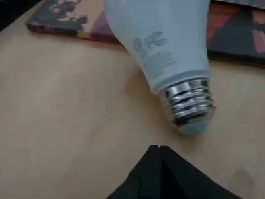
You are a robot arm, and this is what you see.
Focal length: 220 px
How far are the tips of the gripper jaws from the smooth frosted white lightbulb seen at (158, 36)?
2.2 inches.
